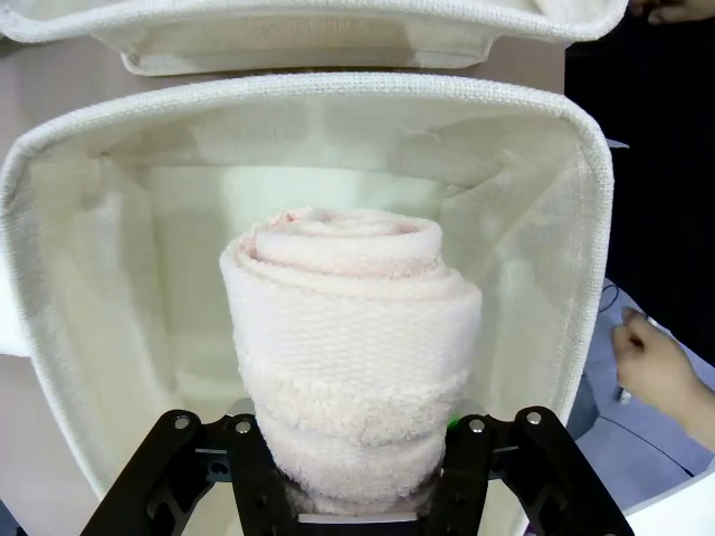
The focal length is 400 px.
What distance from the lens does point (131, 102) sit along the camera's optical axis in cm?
10.2

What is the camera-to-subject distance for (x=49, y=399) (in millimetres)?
124

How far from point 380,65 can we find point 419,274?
166 mm

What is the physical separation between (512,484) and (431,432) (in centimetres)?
3.9

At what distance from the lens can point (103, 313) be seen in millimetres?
169

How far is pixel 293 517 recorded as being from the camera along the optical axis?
0.076m

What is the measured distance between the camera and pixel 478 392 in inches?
8.65

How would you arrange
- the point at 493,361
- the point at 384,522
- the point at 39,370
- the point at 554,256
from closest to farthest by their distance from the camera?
the point at 384,522
the point at 39,370
the point at 554,256
the point at 493,361

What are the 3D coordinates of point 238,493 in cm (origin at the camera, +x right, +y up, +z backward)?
(-2.7, -4.9, -8.1)

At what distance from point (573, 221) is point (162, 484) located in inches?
6.32

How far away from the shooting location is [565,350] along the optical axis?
158 millimetres

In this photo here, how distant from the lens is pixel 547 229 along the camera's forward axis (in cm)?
15.5

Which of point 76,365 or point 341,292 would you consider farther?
point 76,365

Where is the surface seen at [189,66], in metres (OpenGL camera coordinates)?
(-0.095, 0.118, -0.194)

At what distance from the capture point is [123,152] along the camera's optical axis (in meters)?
0.171

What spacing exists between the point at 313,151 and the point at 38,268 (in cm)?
13.9

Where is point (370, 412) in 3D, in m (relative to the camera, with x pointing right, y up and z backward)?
(0.003, -0.030, -0.085)

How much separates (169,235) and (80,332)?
91 millimetres

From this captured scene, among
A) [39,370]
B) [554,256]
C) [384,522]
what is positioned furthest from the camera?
[554,256]

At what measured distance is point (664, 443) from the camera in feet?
4.596

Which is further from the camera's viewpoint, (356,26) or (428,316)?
(356,26)

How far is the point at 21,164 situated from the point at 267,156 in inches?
5.00
